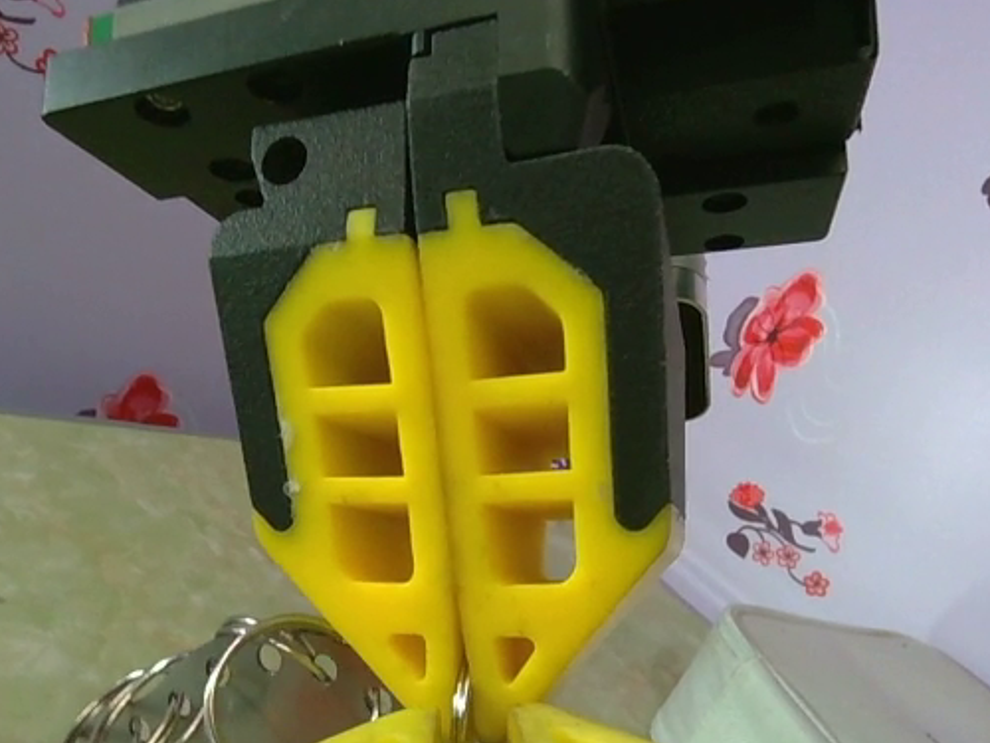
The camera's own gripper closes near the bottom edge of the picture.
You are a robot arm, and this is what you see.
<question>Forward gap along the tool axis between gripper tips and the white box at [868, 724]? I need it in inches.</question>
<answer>Around 9.0 inches</answer>
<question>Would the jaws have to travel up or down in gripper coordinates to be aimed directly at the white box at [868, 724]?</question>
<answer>Down</answer>
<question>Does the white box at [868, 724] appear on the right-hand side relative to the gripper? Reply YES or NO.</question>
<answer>YES</answer>
